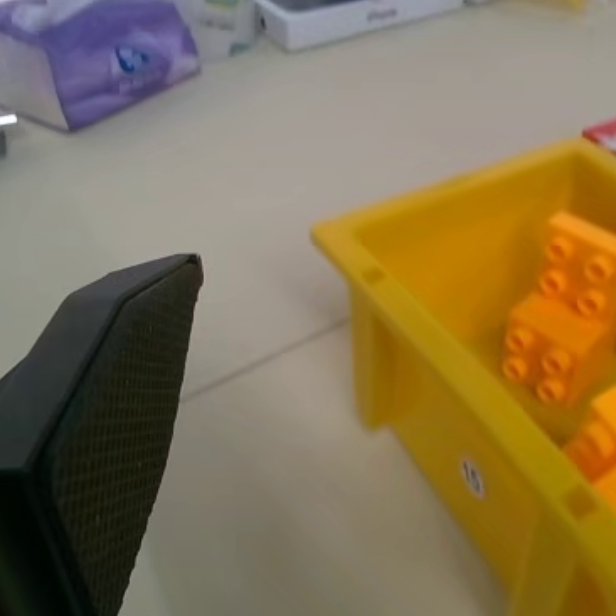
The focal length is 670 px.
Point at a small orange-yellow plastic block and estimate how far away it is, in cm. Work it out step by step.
Location: (561, 329)
Endpoints: (538, 395), (605, 231)
Size in the image = √((605 − 538)² + (395 − 231)²) = 177 px
Real size ≈ 6.3 cm
Depth = focal length × real size ÷ size in the image = 670 × 6.3 ÷ 177 = 23.8 cm
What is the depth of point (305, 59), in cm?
52.9
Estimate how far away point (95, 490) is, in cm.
6.5
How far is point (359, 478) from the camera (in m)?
0.230
